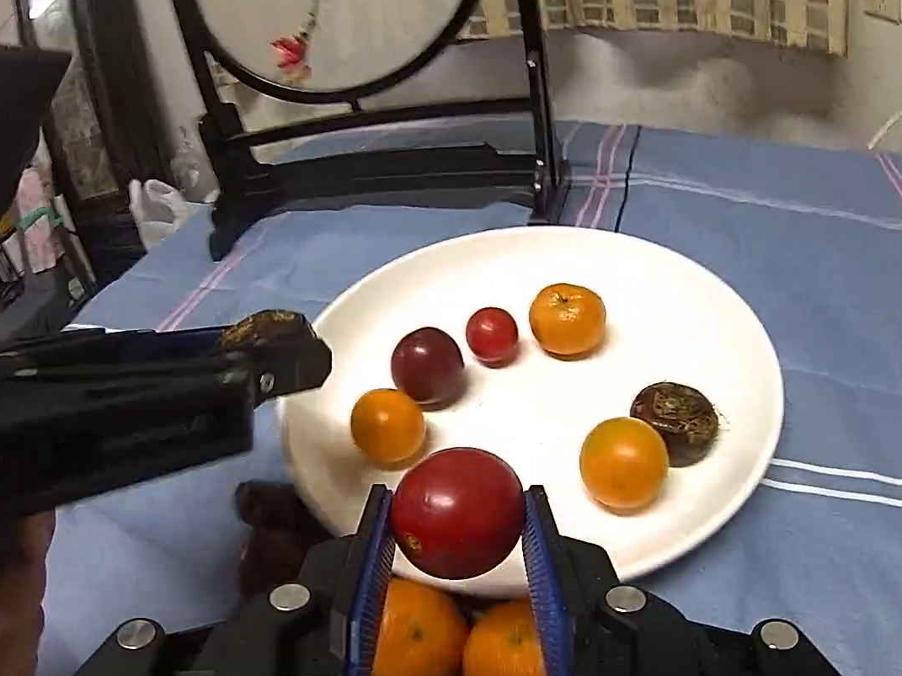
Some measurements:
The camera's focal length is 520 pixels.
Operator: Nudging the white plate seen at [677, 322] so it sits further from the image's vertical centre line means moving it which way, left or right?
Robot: Right.
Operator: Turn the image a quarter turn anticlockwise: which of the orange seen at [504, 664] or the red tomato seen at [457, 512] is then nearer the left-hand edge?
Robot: The red tomato.
